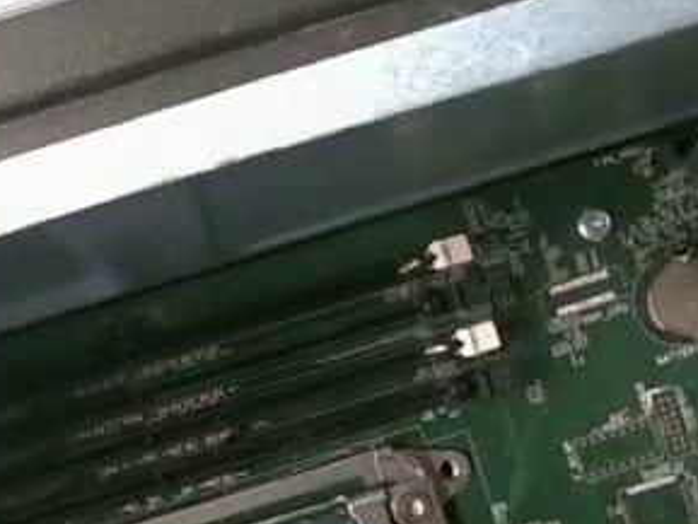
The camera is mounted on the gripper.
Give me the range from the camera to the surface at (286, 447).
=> 229mm
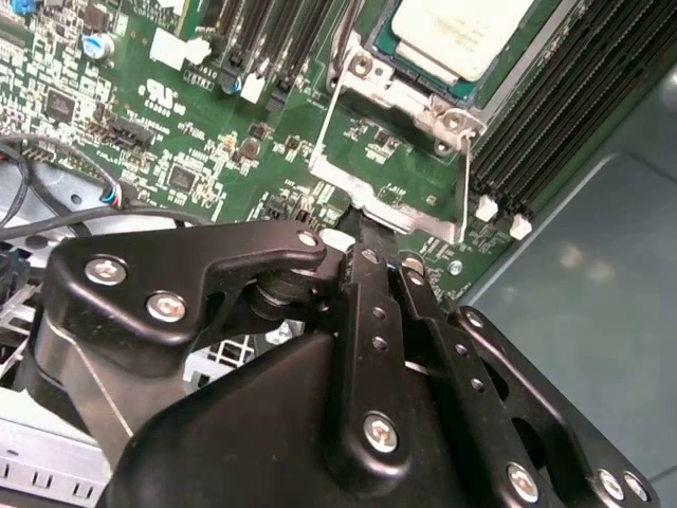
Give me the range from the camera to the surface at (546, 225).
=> 205mm
